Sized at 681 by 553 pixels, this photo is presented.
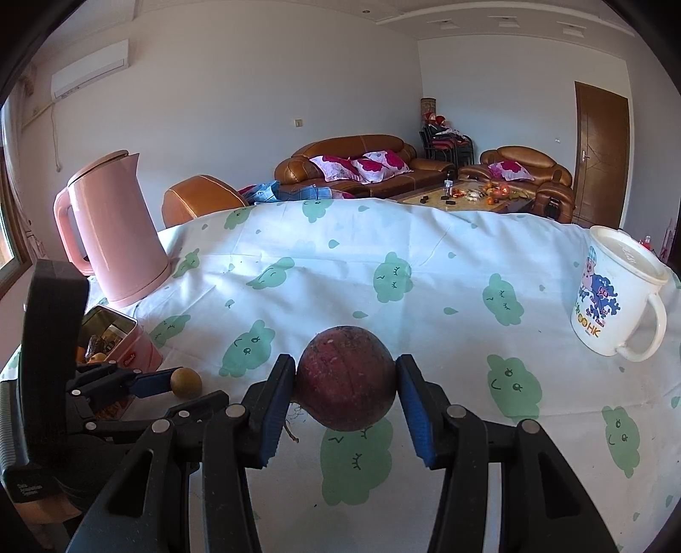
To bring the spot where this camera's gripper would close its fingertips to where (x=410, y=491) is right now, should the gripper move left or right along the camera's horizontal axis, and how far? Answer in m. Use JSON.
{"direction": "right", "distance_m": 0.035}

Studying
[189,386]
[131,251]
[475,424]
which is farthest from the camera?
[131,251]

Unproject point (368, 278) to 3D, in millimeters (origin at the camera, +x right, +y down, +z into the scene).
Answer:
(27, -16, 288)

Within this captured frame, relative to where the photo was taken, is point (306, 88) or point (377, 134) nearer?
point (306, 88)

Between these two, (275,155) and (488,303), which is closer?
(488,303)

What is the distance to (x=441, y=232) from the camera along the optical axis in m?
0.278

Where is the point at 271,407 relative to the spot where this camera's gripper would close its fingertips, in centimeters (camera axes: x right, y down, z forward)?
(-2.6, 0.2, -4.9)

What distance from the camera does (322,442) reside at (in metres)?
0.142

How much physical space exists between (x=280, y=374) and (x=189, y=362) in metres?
0.161

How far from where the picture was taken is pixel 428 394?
0.086m

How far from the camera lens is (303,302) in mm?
261

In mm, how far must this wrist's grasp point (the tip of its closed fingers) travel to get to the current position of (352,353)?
28

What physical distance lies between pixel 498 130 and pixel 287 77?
2.971 metres

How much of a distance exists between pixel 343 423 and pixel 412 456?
64mm

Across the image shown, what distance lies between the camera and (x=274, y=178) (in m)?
2.483

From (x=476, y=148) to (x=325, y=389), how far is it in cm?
435.5

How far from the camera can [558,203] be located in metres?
1.982

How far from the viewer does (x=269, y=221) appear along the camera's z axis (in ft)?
1.155

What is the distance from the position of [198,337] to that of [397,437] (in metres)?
0.207

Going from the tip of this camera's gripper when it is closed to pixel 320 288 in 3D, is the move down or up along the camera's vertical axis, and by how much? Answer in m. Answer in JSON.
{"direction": "up", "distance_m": 0.042}

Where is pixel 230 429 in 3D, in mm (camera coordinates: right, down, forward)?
(-34, 41, 66)

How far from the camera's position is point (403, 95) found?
3.095 metres

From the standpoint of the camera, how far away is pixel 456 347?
0.633ft

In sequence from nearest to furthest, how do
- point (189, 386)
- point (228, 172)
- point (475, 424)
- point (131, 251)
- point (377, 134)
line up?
point (475, 424) < point (189, 386) < point (131, 251) < point (228, 172) < point (377, 134)

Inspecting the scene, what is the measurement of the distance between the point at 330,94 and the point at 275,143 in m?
0.978

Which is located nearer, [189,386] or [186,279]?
[189,386]

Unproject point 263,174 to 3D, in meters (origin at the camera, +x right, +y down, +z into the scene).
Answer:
(-0.819, -1.216, 2.395)
